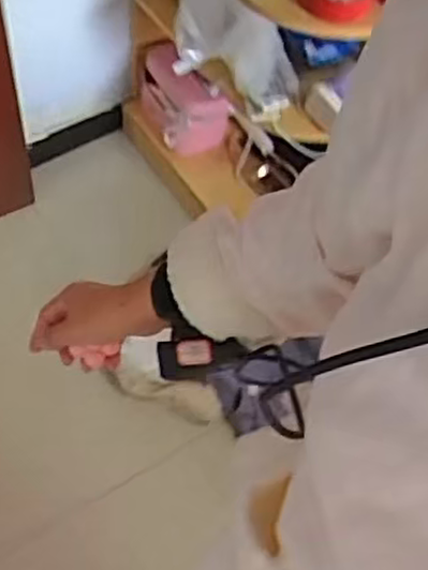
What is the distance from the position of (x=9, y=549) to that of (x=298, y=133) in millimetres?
1133

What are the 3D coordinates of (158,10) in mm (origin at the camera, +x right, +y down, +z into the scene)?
(-130, -650, 1767)

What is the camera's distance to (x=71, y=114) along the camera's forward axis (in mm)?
1944

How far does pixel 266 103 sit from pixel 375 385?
4.032ft

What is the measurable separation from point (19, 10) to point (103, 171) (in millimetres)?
561

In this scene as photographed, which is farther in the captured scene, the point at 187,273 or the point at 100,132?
the point at 100,132

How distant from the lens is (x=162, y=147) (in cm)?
186.0

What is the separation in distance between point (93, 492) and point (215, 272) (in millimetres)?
1406

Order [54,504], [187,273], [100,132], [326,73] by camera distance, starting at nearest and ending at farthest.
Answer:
[187,273] < [326,73] < [54,504] < [100,132]

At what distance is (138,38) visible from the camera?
1808mm

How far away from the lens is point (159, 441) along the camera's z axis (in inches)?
77.27

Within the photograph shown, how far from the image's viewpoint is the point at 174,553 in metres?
1.88

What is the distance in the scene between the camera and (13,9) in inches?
63.89

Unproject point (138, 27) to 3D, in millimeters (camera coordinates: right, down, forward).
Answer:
(-179, -619, 1793)

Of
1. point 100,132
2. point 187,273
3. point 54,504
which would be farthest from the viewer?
point 100,132

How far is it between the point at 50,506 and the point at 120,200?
0.83 metres

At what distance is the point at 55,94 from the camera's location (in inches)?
73.82

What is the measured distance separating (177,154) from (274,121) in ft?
1.49

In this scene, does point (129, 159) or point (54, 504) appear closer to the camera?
point (54, 504)

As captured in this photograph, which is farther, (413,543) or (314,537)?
(314,537)

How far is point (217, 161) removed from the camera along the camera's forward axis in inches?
75.61

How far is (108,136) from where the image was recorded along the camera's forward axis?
206.1 cm

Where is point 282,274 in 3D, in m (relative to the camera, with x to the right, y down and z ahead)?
(0.050, -0.009, 0.580)
